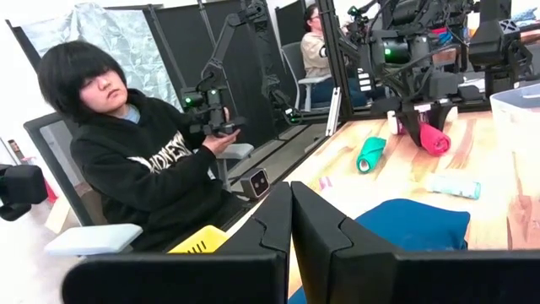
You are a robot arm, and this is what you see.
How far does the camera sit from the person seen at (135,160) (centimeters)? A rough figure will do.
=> 73 centimetres
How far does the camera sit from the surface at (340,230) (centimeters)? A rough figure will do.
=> 7 centimetres
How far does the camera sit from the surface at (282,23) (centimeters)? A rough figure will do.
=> 354 centimetres
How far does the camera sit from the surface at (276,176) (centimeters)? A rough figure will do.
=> 62 centimetres
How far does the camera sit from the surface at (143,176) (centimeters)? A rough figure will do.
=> 71 centimetres
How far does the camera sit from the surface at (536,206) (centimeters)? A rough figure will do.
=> 33 centimetres
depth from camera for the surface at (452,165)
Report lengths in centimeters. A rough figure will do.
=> 46 centimetres
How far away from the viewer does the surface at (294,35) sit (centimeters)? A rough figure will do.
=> 356 centimetres
